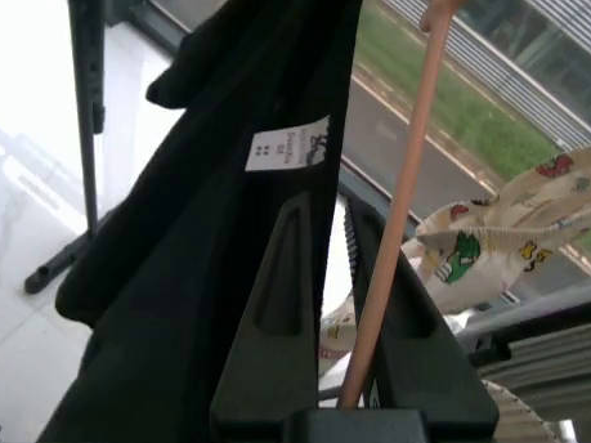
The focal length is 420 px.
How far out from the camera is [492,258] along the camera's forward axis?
0.33m

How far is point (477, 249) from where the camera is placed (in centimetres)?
33.2

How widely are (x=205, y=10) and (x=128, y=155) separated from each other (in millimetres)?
566

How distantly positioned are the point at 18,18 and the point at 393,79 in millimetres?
1226

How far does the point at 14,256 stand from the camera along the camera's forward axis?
1.01 meters

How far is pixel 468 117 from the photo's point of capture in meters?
1.10

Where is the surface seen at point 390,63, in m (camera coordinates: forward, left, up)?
(1.126, -0.259, 0.429)

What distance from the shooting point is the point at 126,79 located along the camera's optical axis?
4.471 feet

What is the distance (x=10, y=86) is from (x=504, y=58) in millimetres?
1352

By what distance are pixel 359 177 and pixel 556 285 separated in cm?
67.6

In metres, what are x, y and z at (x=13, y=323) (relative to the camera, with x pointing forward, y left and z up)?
(0.948, 0.650, -0.236)

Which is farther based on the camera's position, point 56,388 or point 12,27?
point 12,27

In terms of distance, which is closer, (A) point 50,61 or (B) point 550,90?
(B) point 550,90

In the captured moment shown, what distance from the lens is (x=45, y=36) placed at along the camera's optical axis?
1347 millimetres

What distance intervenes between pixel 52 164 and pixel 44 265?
0.32m

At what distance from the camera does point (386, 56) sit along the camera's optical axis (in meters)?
1.12

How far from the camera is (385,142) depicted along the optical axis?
1279mm

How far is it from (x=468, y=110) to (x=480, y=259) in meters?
0.88

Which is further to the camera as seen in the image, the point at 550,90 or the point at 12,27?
the point at 12,27

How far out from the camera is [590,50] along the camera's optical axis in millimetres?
888

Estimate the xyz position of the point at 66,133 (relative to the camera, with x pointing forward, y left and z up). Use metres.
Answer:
(1.201, 0.667, 0.258)
